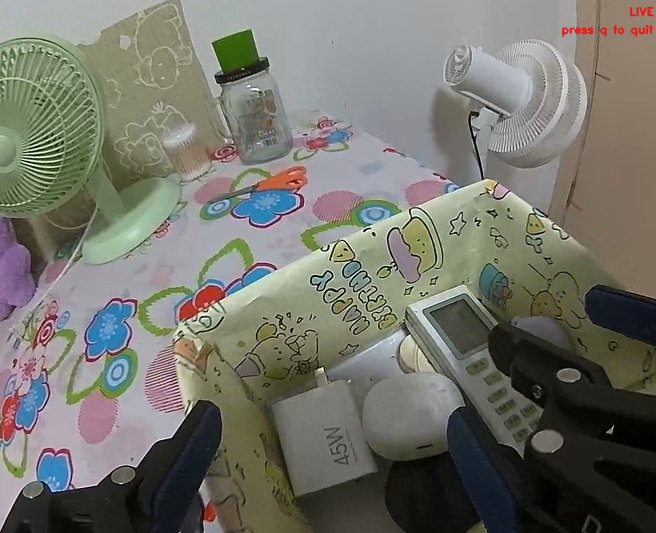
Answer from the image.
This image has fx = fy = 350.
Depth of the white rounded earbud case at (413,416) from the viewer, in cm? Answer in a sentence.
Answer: The white rounded earbud case at (413,416) has a depth from the camera of 15 centimetres.
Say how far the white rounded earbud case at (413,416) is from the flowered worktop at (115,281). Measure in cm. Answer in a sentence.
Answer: Between the white rounded earbud case at (413,416) and the flowered worktop at (115,281), the distance is 36 centimetres.
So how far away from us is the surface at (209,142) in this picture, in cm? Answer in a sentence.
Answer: The camera is separated from the surface at (209,142) by 52 centimetres.
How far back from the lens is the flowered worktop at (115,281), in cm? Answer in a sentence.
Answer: Looking through the camera, the flowered worktop at (115,281) is about 35 centimetres away.
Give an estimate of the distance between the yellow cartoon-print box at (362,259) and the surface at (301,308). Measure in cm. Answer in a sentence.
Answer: The estimated distance from the surface at (301,308) to the yellow cartoon-print box at (362,259) is 4 centimetres.
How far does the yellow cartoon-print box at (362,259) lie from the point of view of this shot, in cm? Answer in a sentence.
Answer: From where the picture was taken, the yellow cartoon-print box at (362,259) is about 17 centimetres away.
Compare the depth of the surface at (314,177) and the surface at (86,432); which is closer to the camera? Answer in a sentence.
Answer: From the camera's viewpoint, the closer of the surface at (314,177) and the surface at (86,432) is the surface at (86,432).
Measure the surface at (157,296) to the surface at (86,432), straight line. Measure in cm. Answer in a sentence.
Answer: The surface at (157,296) and the surface at (86,432) sit about 15 centimetres from each other.
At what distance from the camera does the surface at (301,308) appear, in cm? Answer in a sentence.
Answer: From the viewpoint of this photo, the surface at (301,308) is 17 centimetres away.
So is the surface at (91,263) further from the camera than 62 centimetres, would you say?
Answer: No.
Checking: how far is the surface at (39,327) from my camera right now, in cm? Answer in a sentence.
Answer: The depth of the surface at (39,327) is 34 centimetres.
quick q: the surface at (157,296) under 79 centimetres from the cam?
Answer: Yes.
